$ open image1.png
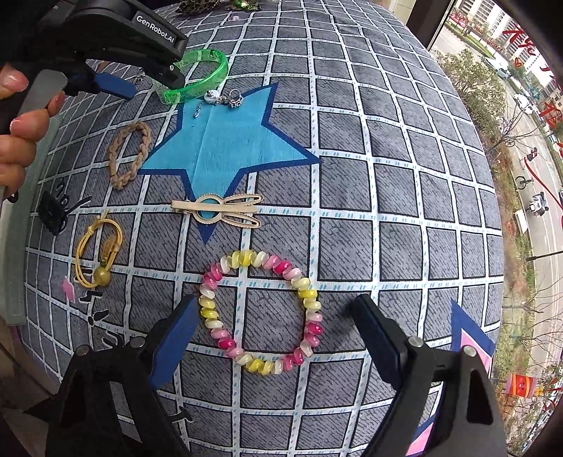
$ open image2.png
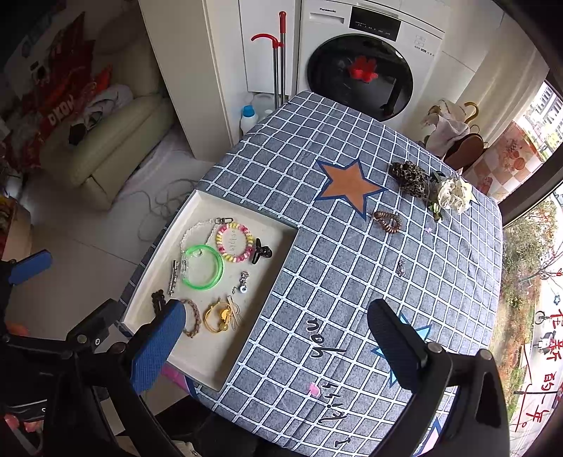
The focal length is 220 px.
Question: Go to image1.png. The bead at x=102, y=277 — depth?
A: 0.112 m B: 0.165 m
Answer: A

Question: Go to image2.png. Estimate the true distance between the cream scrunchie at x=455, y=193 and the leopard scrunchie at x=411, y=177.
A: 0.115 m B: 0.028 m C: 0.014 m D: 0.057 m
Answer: A

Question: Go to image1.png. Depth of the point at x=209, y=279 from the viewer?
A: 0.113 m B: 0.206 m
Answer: A

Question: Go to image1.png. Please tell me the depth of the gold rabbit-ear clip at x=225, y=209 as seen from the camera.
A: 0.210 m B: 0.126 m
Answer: B

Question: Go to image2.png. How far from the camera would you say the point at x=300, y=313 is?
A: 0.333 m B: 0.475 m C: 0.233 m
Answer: A

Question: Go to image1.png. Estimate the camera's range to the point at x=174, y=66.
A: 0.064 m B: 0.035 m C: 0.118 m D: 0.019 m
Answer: C

